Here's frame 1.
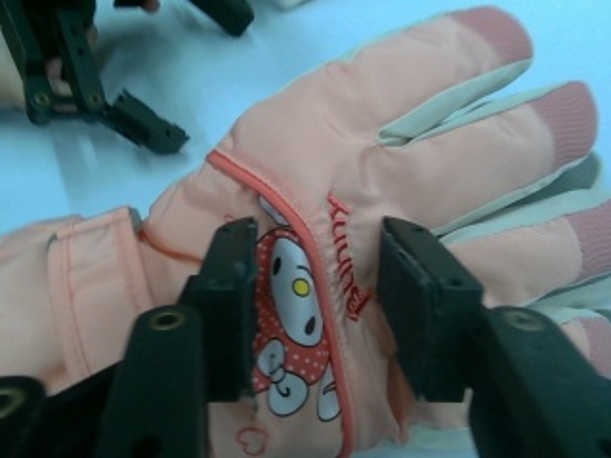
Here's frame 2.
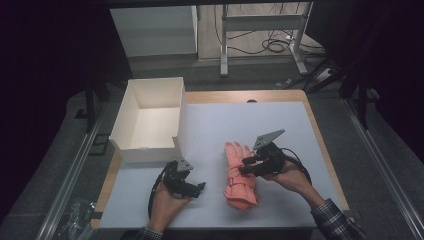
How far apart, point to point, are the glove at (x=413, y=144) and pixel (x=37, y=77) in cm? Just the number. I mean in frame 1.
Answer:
17.5
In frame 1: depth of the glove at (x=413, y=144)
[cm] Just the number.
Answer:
11.1
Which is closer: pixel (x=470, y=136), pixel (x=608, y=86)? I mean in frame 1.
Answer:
pixel (x=470, y=136)
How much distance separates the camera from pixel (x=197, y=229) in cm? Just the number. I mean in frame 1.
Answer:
11.6
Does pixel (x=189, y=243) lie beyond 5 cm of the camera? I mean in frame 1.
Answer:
Yes
